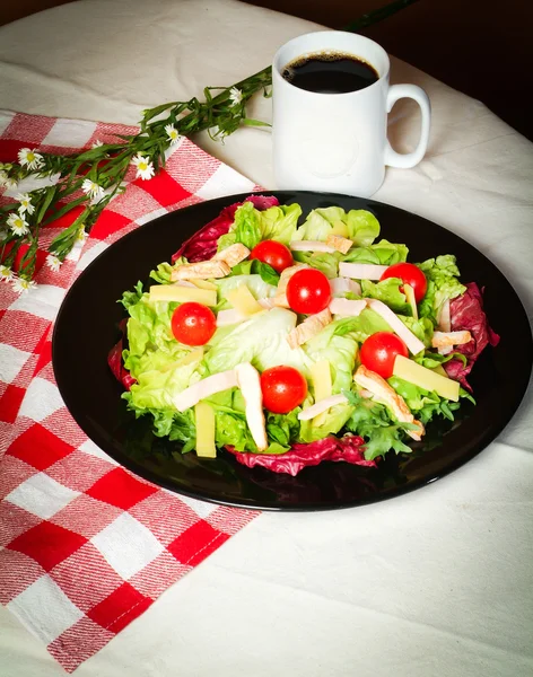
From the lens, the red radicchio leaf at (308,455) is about 26.4 inches away.
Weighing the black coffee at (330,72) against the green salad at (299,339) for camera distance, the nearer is the green salad.
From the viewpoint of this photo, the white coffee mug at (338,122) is 31.6 inches away.
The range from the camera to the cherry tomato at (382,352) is 27.4 inches.
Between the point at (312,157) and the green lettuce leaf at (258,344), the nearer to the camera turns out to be the green lettuce leaf at (258,344).
